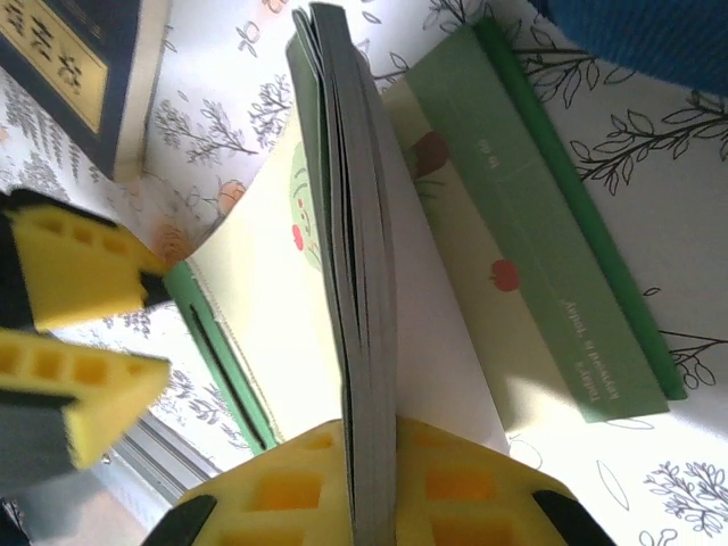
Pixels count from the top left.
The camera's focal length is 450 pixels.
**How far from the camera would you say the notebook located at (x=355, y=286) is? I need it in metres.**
approximately 0.064 meters

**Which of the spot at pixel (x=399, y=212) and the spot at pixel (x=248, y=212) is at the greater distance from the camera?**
the spot at pixel (x=248, y=212)

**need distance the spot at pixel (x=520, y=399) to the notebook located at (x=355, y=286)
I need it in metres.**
approximately 0.075 meters

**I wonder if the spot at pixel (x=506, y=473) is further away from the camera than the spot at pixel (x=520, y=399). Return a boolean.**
false

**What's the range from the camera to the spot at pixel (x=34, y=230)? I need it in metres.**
approximately 0.165 meters

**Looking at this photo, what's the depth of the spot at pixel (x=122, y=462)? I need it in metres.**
approximately 0.334 meters

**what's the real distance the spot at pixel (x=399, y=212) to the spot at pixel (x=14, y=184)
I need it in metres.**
approximately 0.316 meters

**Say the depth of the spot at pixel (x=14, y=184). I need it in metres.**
approximately 0.295 meters

